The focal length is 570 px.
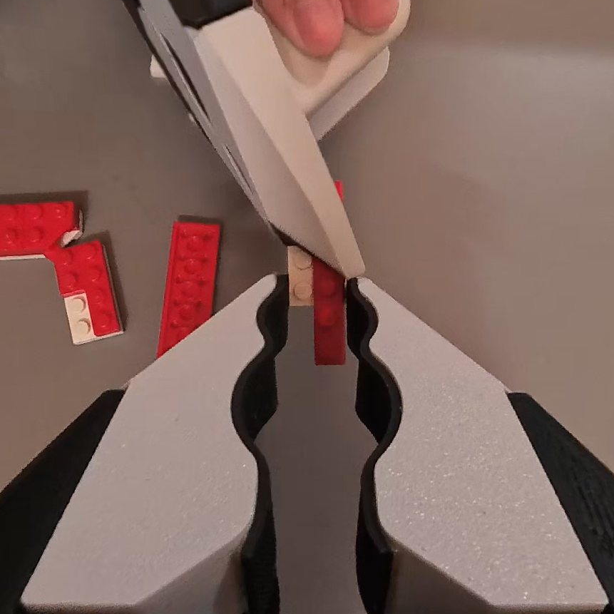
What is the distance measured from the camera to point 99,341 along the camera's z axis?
19.6cm

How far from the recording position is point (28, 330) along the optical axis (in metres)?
0.197

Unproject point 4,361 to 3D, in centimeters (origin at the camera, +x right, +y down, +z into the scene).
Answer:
(-10.1, 1.9, 19.4)

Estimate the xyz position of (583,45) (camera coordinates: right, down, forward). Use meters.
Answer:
(0.108, -0.101, 0.225)

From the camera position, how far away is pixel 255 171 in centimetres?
13.7

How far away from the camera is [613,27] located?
0.746 ft

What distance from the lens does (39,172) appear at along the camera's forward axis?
21.0 centimetres

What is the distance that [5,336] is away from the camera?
0.643ft

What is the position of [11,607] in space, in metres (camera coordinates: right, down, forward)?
(-0.033, 0.034, 0.063)

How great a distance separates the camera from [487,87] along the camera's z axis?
22.1 centimetres

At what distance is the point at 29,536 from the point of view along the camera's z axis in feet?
0.234

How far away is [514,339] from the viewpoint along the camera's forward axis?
19.8 centimetres
